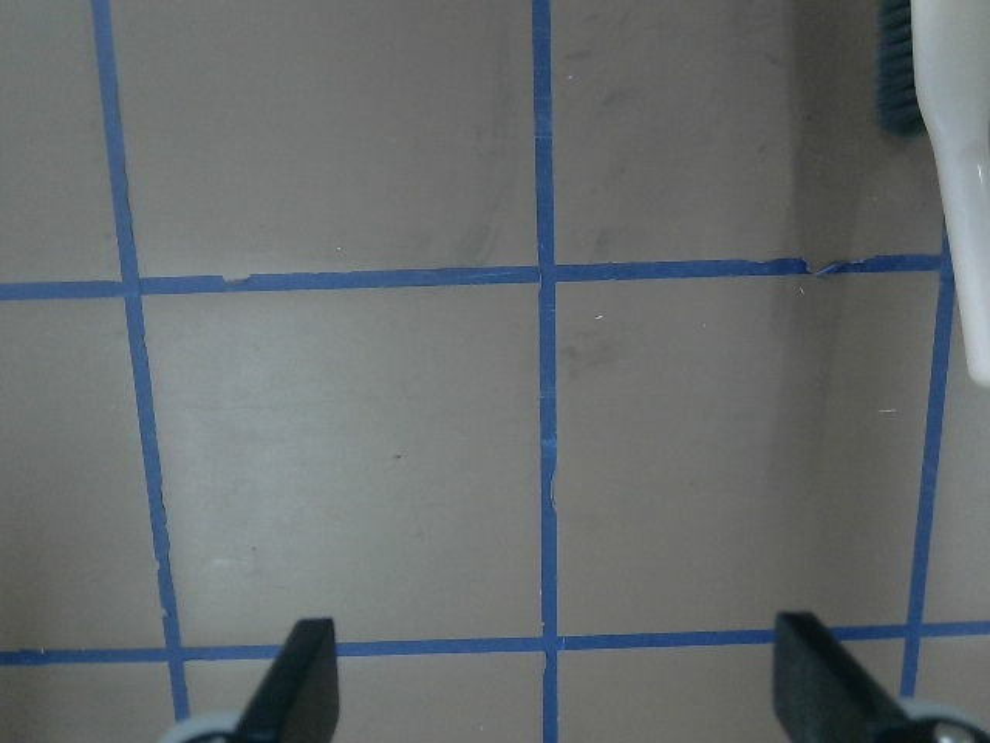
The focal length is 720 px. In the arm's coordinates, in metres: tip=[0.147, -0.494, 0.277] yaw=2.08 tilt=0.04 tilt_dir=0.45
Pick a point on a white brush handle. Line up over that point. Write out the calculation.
White brush handle: pixel (950, 30)
Spot straight below the gripper: (520, 407)
Offset right in the image ≈ 0.210 m
Offset up in the image ≈ 0.198 m
Image right, in the arm's axes = (cos(yaw), sin(yaw)) = (cos(2.08), sin(2.08)) = (-0.487, 0.873)
Image up, in the arm's axes = (-sin(yaw), cos(yaw)) = (-0.873, -0.487)
Move = offset right × image right + offset up × image up = 0.210 × (-0.487, 0.873) + 0.198 × (-0.873, -0.487) = (-0.275, 0.087) m
New position = tip + move = (0.147, -0.494) + (-0.275, 0.087) = (-0.128, -0.407) m
Distance to move = √((-0.275)² + 0.087²) = 0.288 m
Lined up to begin with (within 0.02 m)? 0.288 ≥ 0.02, so no
